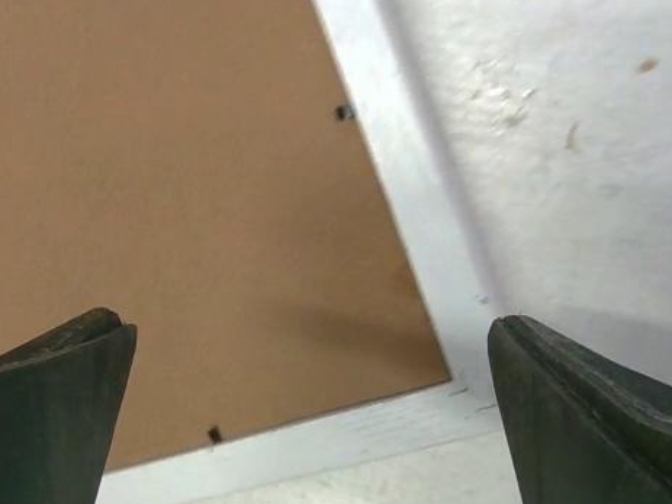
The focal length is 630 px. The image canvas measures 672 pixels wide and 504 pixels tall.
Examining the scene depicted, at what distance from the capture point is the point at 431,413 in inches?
7.75

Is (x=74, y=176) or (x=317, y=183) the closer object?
(x=317, y=183)

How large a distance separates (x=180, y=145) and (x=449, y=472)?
14.6 centimetres

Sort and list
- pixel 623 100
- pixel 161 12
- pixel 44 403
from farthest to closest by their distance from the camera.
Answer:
1. pixel 161 12
2. pixel 623 100
3. pixel 44 403

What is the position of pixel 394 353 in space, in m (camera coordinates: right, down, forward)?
(0.018, 0.032, 0.199)

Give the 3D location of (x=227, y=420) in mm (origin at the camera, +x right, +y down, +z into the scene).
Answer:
(-39, 59, 222)

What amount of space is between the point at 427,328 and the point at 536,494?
79 mm

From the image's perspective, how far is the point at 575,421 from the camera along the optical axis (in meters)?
0.102

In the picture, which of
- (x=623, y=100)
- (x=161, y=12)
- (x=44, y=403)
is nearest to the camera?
(x=44, y=403)

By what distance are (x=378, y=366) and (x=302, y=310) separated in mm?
31

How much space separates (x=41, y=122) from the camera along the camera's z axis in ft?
0.767

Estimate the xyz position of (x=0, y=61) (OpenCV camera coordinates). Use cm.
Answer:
(-12.9, -7.3, 23.7)

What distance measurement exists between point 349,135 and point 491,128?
46 mm

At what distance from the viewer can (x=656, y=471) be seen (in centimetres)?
7.9

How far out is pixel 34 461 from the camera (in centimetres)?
9.8

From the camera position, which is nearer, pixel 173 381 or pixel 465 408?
pixel 465 408

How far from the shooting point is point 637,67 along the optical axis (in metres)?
0.187

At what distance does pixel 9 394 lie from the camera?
0.298 feet

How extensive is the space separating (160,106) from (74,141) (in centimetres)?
3.9

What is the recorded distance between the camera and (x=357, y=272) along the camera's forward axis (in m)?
0.200

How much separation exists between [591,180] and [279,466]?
0.453 feet

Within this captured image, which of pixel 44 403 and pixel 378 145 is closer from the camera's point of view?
pixel 44 403

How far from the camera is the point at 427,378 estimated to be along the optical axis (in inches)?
7.80
